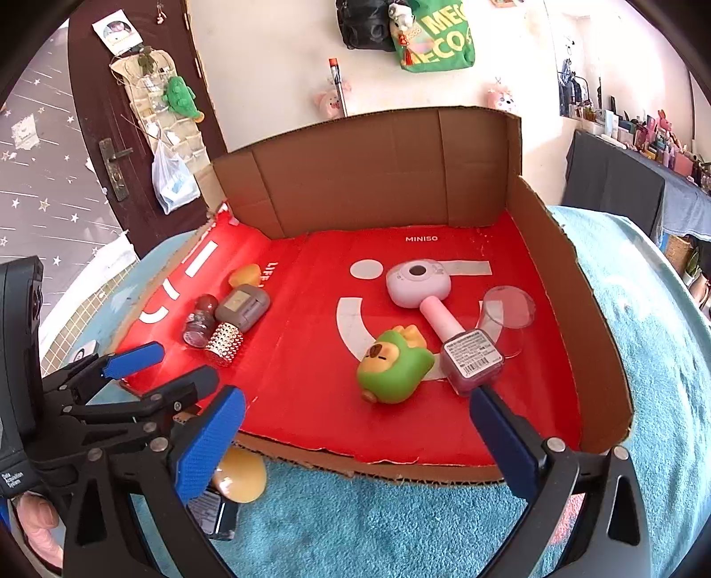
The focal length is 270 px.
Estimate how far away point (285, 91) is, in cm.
95.9
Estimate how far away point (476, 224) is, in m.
0.278
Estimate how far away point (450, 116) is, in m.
0.201
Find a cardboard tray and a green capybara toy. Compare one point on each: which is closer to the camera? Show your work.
Cardboard tray: at (423, 165), depth ~ 24.7 cm
Green capybara toy: at (398, 360), depth ~ 14.5 cm
Compare the depths: 14.5 < 24.7
Answer: green capybara toy
